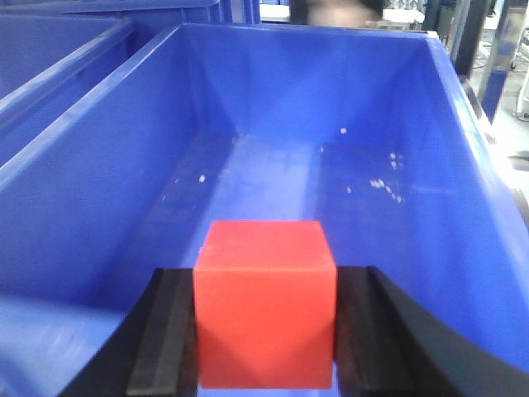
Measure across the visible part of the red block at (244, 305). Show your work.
Physical size ≈ 3.4 cm
Opposite edges: (194, 305), (335, 305)
Size in pixels = 335 − 194 = 141 px
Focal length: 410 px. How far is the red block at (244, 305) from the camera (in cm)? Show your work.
Distance = focal length × physical size ÷ size in pixels = 410 × 3.4 ÷ 141 = 9.9 cm
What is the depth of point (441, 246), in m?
0.354
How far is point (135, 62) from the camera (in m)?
0.461
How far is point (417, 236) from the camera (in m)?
0.443
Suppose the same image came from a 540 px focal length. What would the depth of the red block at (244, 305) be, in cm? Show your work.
Distance = focal length × physical size ÷ size in pixels = 540 × 3.4 ÷ 141 = 13.0 cm
